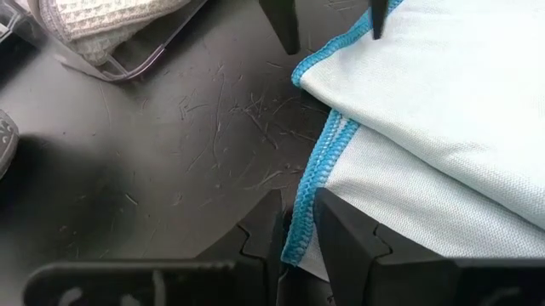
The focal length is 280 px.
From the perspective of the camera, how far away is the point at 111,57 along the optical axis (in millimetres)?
189

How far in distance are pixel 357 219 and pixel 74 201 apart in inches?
6.00

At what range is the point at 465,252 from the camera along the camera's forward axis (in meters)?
0.096

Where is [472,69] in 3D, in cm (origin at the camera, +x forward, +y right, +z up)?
(11.8, 8.5, 3.8)

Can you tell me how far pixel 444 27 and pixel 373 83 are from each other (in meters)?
0.045

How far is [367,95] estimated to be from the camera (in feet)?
0.403

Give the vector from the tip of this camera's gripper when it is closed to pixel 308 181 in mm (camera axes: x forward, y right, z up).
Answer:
(4, 4, 9)

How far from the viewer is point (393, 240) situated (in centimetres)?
6.6

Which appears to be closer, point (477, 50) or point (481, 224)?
point (481, 224)

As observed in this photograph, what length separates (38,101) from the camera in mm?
204

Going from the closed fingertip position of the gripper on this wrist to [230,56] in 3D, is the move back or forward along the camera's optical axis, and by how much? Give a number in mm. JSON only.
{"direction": "forward", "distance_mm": 47}

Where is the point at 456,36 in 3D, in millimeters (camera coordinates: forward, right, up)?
(126, 84, 56)

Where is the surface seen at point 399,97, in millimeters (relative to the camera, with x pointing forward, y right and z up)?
(119, 54, 26)

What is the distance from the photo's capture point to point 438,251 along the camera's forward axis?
0.099 m

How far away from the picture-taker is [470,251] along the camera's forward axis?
0.314ft

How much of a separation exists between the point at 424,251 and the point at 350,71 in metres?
0.093

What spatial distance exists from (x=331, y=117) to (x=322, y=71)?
25 millimetres

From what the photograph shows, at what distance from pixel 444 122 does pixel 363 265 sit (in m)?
0.076

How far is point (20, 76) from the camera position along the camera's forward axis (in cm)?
23.0

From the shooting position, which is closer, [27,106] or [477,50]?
[477,50]

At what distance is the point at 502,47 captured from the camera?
119 millimetres

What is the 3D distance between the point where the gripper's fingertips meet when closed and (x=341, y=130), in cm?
3.8

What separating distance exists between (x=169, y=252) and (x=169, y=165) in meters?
0.042

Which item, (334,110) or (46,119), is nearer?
(334,110)

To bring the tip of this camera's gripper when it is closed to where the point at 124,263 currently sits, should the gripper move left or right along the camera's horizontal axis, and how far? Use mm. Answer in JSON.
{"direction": "left", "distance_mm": 29}

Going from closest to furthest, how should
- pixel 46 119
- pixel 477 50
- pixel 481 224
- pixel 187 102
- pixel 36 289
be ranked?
pixel 36 289 < pixel 481 224 < pixel 477 50 < pixel 187 102 < pixel 46 119

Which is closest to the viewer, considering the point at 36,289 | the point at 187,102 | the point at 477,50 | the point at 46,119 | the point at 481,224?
the point at 36,289
